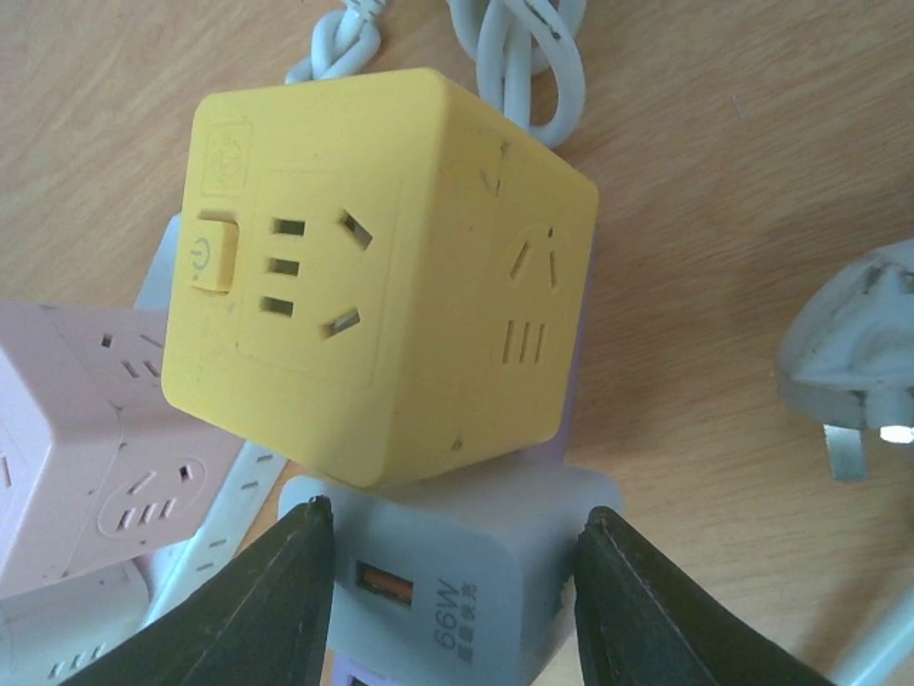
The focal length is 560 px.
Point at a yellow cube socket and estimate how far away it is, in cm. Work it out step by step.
Pixel: (386, 243)
Opposite edges: (355, 484), (406, 72)
Size in the image = √((406 - 355)² + (484 - 72)²) = 415 px
Actual size ≈ 5.4 cm
Distance = focal length × actual size / size in the image = 560 × 5.4 / 415 = 7.3 cm
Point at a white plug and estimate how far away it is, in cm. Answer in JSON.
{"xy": [846, 360], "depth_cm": 10.0}
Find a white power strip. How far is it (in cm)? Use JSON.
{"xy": [176, 570], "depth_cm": 19.5}
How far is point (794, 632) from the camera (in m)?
0.127
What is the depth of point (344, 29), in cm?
17.6
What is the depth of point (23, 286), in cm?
29.2
